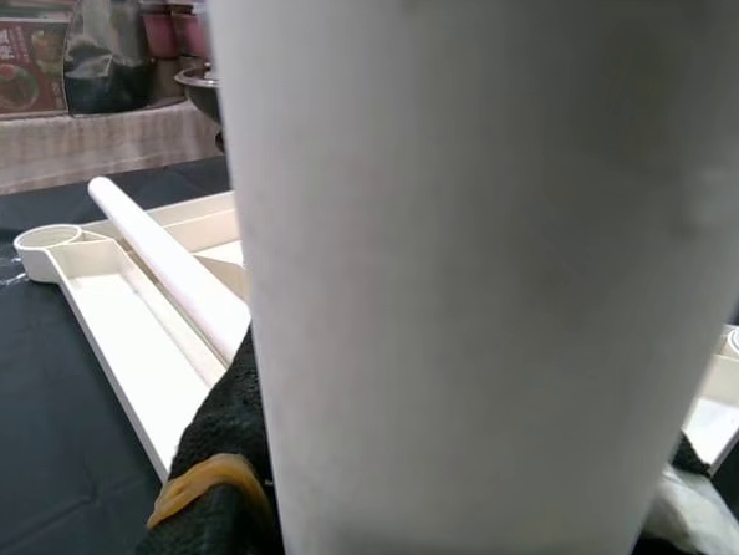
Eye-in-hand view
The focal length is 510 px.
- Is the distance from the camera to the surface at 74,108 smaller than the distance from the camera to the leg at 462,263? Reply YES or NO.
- NO
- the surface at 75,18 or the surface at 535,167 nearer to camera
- The surface at 535,167 sits closer.
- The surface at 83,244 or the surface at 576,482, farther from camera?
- The surface at 83,244 is more distant.
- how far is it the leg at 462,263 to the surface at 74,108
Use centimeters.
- The distance is about 126.5 cm.
